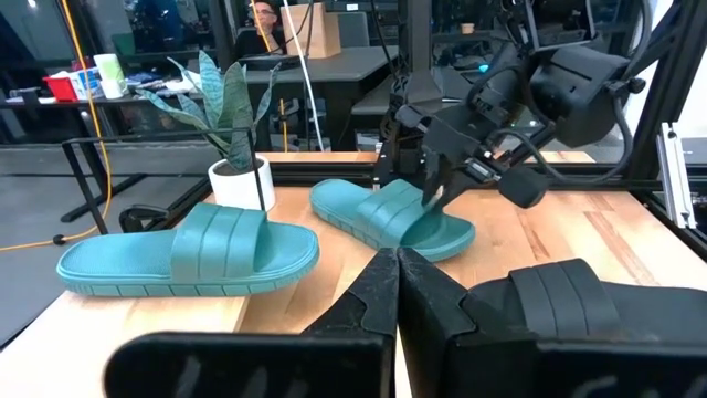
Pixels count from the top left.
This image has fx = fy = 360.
What's the distance from my viewpoint to the point at column 16, row 134, in cm? Round it. Tell me briefly.
Around 375 cm.
Which of the point at column 336, row 285 or the point at column 284, row 167 is the shorter distance from the camera? Answer in a sentence.
It's the point at column 336, row 285.
Is the point at column 487, row 149 nearer the camera than the point at column 365, row 149, or is it the reverse? Answer in a sentence.
The point at column 487, row 149 is nearer.
what depth is the point at column 125, row 119 at
(Unit: cm) Round it. Tell me briefly.
Roughly 339 cm from the viewpoint.
How far is it from the point at column 365, row 149 over to the point at column 336, row 285, in cm? Round it. Tell me briefly.
Approximately 58 cm.
Checking: how far is the point at column 151, row 31 from my camera right now, in cm? Round it. Tell me briefly.
Somewhere near 320 cm.
